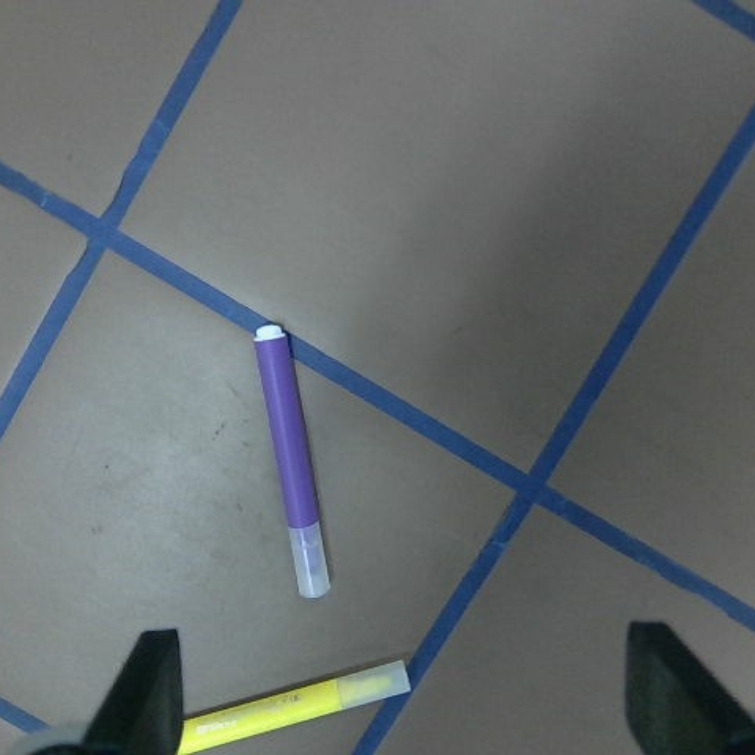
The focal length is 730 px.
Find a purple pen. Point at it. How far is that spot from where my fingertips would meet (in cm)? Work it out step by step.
Where the fingertips would meet: pixel (399, 642), depth ≈ 16.0 cm
Purple pen: pixel (277, 368), depth ≈ 34.4 cm
Forward = object depth - fingertip depth = 34.4 - 16.0 = 18.4 cm
Right of the fingertips ≈ -4.3 cm
Down from the fingertips ≈ -6.3 cm
Straight-line distance = √(forward² + right² + down²) = √(18.4² + (-4.3)² + (-6.3)²) = 19.9 cm
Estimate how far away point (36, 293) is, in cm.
35.2
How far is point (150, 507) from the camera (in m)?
0.363
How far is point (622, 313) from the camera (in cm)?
35.2
